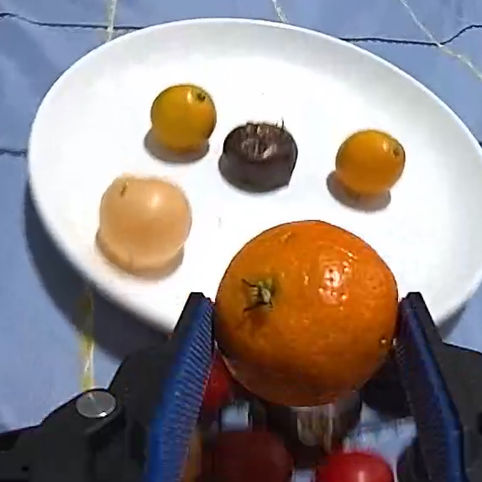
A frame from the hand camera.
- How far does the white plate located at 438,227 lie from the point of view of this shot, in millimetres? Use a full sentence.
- The depth of the white plate located at 438,227 is 285 millimetres.
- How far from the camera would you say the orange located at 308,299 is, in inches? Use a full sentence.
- In this image, the depth of the orange located at 308,299 is roughly 4.4 inches.
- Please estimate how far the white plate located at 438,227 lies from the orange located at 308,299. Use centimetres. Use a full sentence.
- The orange located at 308,299 lies at a distance from the white plate located at 438,227 of about 19.0 centimetres.
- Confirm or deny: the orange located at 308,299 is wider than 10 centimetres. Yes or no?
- No
